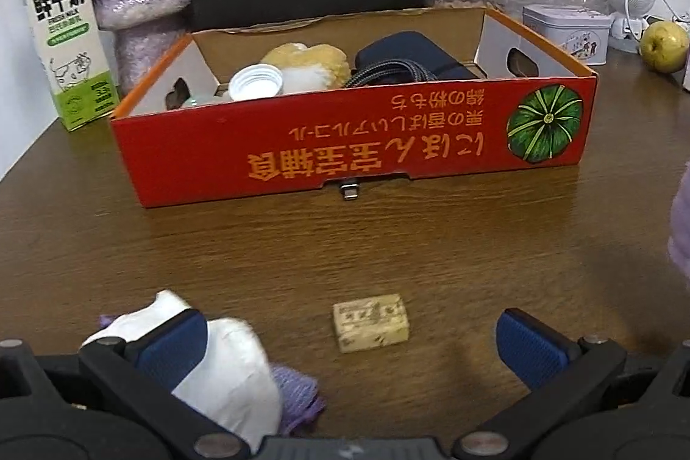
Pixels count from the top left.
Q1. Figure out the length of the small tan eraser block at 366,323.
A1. 0.032 meters.

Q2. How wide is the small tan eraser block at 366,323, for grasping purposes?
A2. 0.023 meters.

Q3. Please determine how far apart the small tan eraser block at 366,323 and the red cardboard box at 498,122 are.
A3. 0.163 meters.

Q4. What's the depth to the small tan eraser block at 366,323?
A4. 0.195 meters.

